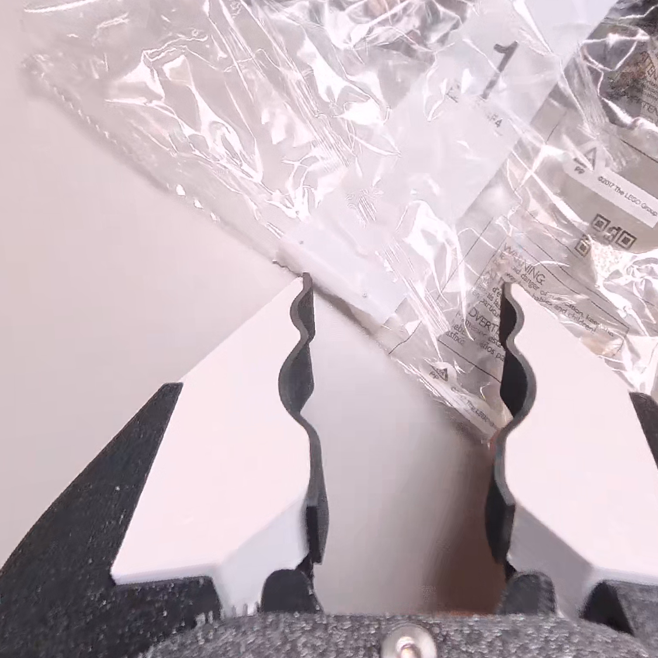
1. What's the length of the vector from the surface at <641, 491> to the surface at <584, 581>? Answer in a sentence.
A straight line from the surface at <641, 491> to the surface at <584, 581> would be 0.017 m long.
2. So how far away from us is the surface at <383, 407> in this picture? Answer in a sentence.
The distance between the lens and the surface at <383, 407> is 0.154 m.
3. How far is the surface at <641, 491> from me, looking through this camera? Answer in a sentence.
The camera is separated from the surface at <641, 491> by 0.064 m.
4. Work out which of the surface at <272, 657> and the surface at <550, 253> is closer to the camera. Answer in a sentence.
Between the surface at <272, 657> and the surface at <550, 253>, the one closer to the camera is the surface at <272, 657>.
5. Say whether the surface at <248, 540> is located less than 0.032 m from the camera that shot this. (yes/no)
No.
